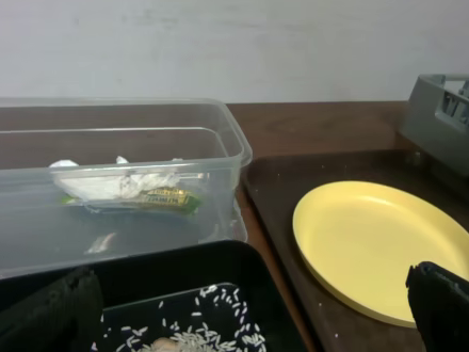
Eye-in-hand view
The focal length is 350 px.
The forward offset of the pale-yellow plate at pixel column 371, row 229 from the gripper's fingertips along the tool axis is 9 inches.
The lateral shift required before the jaws line up with the pale-yellow plate is 5 inches to the right.
